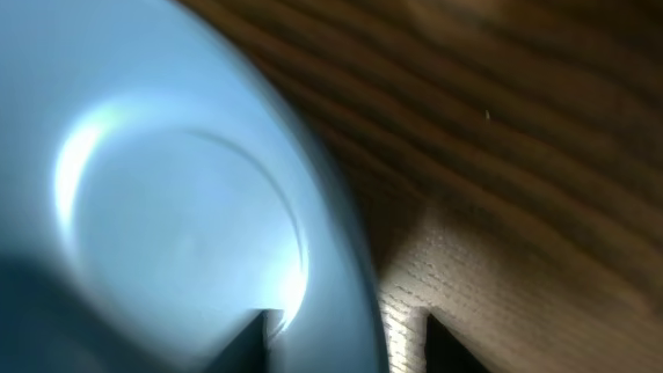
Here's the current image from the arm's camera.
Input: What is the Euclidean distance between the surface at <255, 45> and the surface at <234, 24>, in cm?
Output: They're about 1 cm apart.
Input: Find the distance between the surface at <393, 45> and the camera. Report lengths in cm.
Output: 12 cm or so.
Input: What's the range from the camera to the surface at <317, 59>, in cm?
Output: I'd estimate 13 cm.
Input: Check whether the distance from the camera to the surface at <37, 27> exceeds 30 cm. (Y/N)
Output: N
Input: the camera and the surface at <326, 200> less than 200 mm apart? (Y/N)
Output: Y
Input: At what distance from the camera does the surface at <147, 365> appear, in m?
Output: Estimated at 0.15 m.
